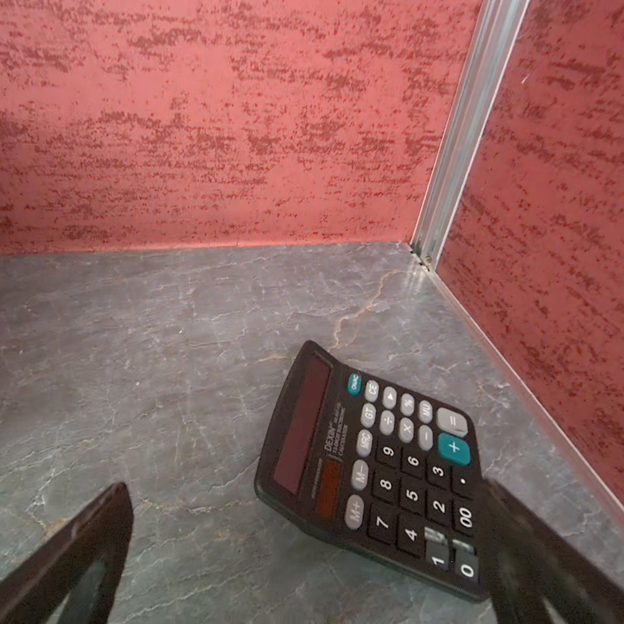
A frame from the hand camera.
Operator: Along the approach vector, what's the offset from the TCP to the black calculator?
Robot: About 102 mm.
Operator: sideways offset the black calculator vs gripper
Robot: Probably 47 mm right.
